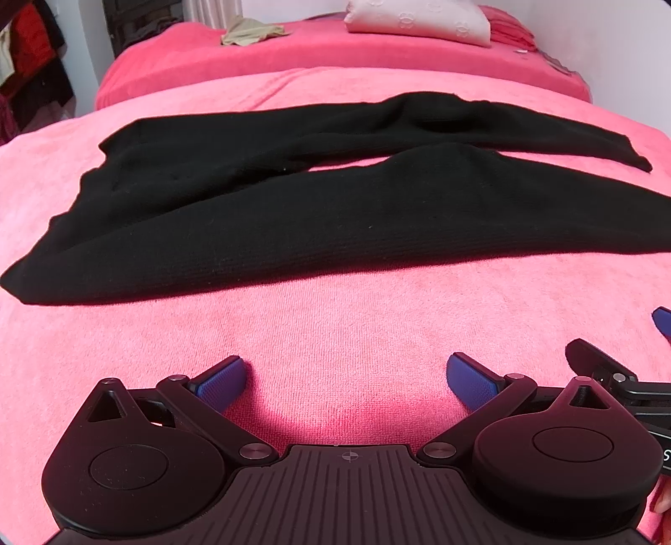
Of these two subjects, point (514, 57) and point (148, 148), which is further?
point (514, 57)

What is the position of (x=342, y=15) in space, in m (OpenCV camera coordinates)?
(-0.024, -1.230, 1.038)

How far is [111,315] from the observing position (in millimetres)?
163

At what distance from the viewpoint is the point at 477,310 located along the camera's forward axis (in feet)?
0.554

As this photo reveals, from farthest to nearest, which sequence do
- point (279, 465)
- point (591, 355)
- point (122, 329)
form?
point (122, 329) > point (591, 355) > point (279, 465)

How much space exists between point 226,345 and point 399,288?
10.2 centimetres

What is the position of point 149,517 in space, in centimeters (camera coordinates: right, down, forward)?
(-3.4, 4.0, 3.4)

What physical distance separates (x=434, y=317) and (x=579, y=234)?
0.146 meters

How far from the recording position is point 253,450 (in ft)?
0.207

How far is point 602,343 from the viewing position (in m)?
0.148

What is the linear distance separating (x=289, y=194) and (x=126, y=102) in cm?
52.6

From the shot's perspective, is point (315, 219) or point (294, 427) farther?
point (315, 219)

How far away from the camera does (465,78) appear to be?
0.432m

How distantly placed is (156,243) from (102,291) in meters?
0.052

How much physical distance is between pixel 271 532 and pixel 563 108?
632 mm

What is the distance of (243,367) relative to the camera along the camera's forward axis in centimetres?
13.9

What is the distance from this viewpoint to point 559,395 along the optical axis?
0.254ft

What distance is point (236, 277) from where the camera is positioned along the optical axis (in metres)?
0.174

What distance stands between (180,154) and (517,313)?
0.334 m

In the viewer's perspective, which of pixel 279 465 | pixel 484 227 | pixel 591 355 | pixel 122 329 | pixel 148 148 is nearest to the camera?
pixel 279 465

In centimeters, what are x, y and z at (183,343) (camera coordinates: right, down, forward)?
(-9.2, 3.3, 15.5)

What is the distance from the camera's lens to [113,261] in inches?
6.48

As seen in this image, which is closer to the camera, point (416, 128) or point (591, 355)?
point (591, 355)
